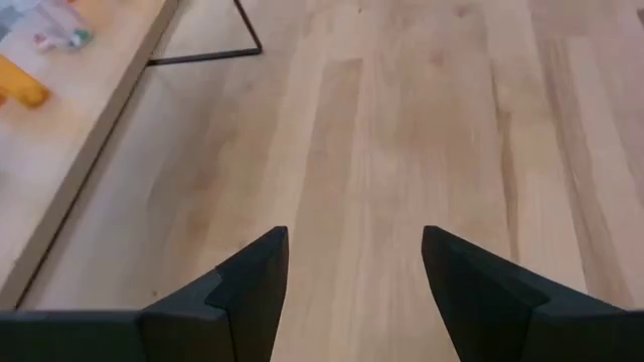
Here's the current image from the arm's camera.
camera to pixel (572,87) distance pls Answer: approximately 30.9 centimeters
Tell me if pixel (598,35) is farther away than pixel (280,302). (Y/N) Answer: Y
Which one is more in the foreground, pixel (559,139) or pixel (85,301)? Answer: pixel (559,139)
